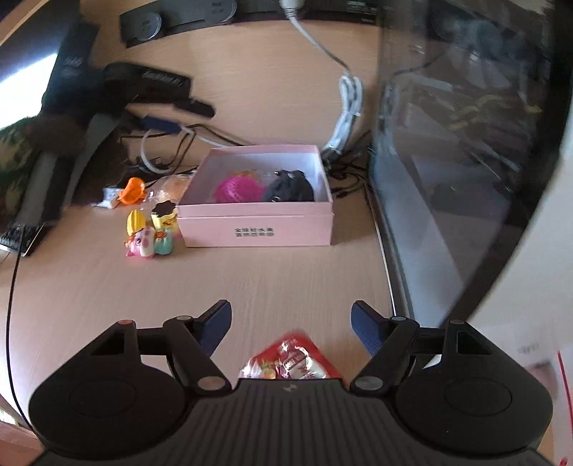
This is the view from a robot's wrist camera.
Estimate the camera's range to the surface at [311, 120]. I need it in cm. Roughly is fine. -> 47 cm
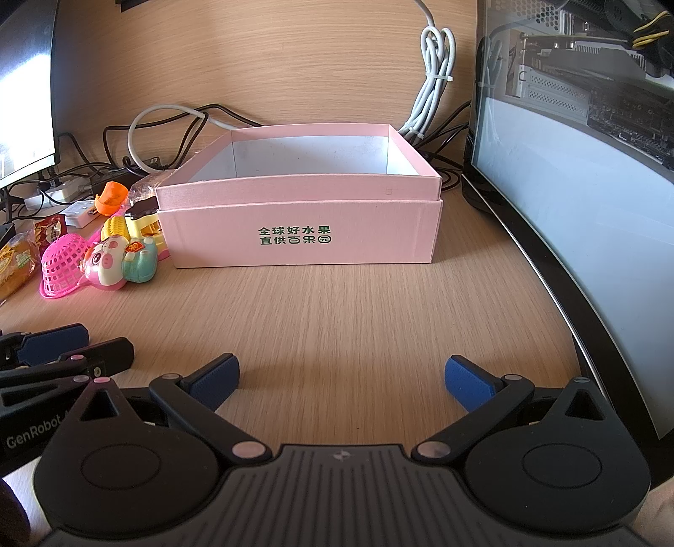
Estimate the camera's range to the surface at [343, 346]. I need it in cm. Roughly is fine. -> 17 cm
